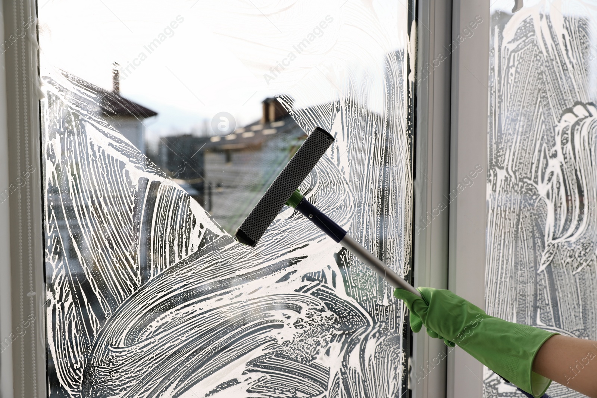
Give me the width of the squeegee near (310, 211), please. Roughly is fine. Reply in plain English.
Answer: Close to 24 cm.
What is the longest dimension of the dark blue handle grip near (321, 220)? Roughly is fine. Reply in plain English.
Answer: 11 cm or so.
Does the metal extension pole near (377, 265) measure wider than 1 cm across?
Answer: yes
What's the as-the-crow-flies distance from the squeegee handle near (352, 245) to the squeegee near (310, 211)? Roughly is fine. Reply in plain English.
Answer: roughly 11 cm
Is the dark blue handle grip near (321, 220) small enough across to fit a 5 cm opening?
Answer: yes
